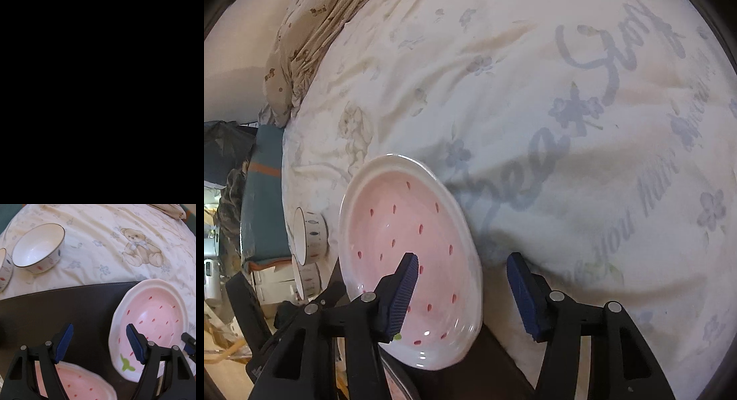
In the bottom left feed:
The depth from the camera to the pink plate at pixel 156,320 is 157 millimeters.
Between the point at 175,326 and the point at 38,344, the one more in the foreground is the point at 38,344.
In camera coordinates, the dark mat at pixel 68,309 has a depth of 149 millimeters.
